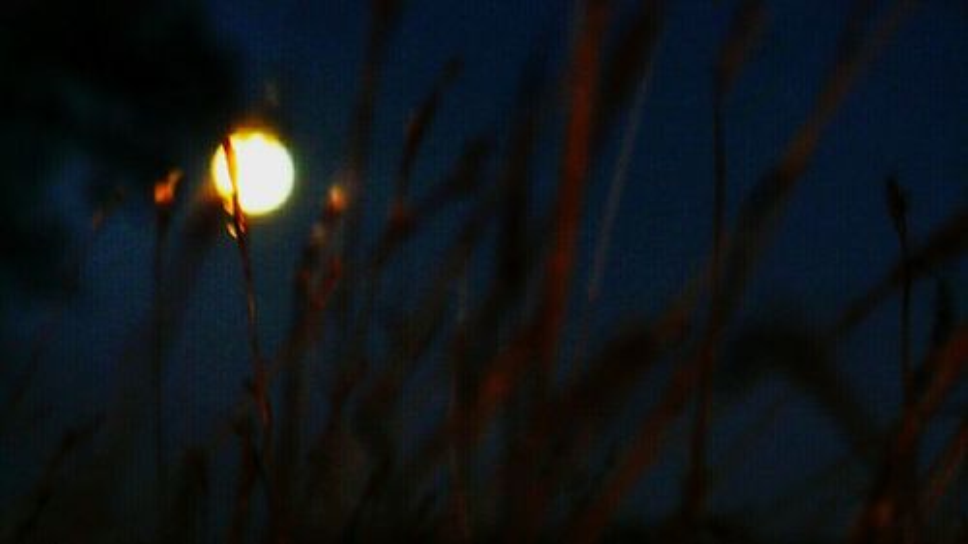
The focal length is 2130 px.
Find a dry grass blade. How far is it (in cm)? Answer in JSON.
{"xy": [905, 277], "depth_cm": 149.8}
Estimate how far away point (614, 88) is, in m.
1.42
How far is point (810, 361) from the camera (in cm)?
148.9
